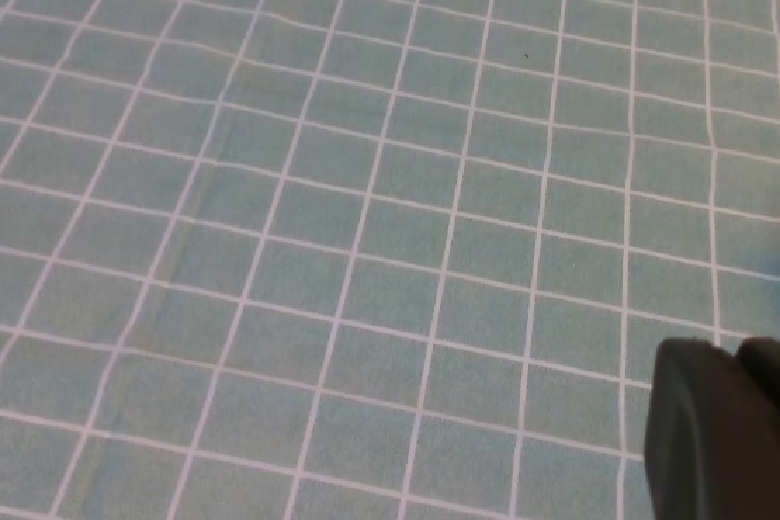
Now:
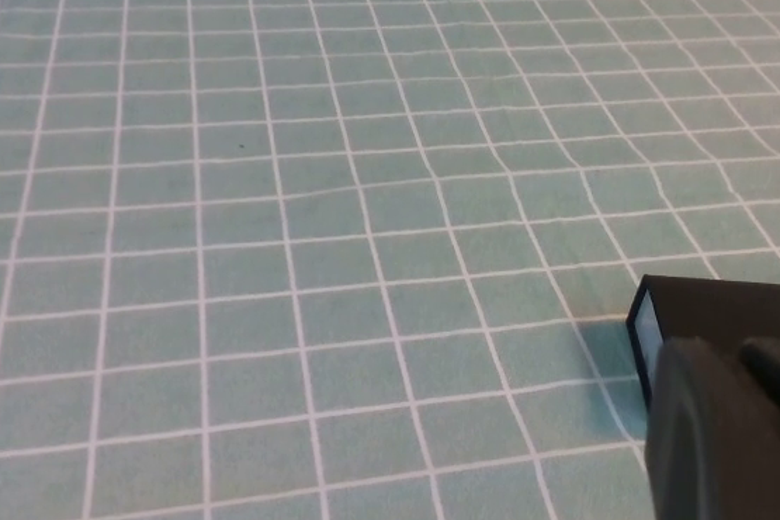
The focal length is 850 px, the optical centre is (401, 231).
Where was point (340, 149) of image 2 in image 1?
[625, 86]
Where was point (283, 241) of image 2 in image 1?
[542, 172]
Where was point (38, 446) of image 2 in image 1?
[293, 307]
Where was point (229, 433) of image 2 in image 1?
[450, 351]
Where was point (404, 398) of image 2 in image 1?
[615, 372]
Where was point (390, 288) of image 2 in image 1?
[632, 255]
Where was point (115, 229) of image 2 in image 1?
[393, 115]
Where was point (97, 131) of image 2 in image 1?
[397, 3]
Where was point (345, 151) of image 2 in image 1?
[628, 89]
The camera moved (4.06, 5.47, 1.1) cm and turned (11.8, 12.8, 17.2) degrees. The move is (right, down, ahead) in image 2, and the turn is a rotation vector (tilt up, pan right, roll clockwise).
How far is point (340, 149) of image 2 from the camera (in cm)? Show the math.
Match in image 1: (625, 86)
Lens distortion: small
Without the rotation = (625, 86) rotated by (-11.8, -12.8, -17.2) degrees = (406, 233)
Disparity in y = 233 - 149 = 84 px
Pixels from centre = 233 - 231 = 2 px
Depth = (focal length * move down - pixels from centre * move ahead) / disparity = (850 * 5.47 - 2 * 1.1) / 84 = (4649.5 - 2.2) / 84 = 4647.3 / 84 = 55.3 cm
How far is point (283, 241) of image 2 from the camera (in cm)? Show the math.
Match in image 1: (542, 172)
Lens distortion: small
Without the rotation = (542, 172) rotated by (-11.8, -12.8, -17.2) degrees = (356, 335)
Disparity in y = 335 - 241 = 94 px
Pixels from centre = 335 - 231 = 104 px
Depth = (focal length * move down - pixels from centre * move ahead) / disparity = (850 * 5.47 - 104 * 1.1) / 94 = (4649.5 - 114.4) / 94 = 4535.1 / 94 = 48.2 cm
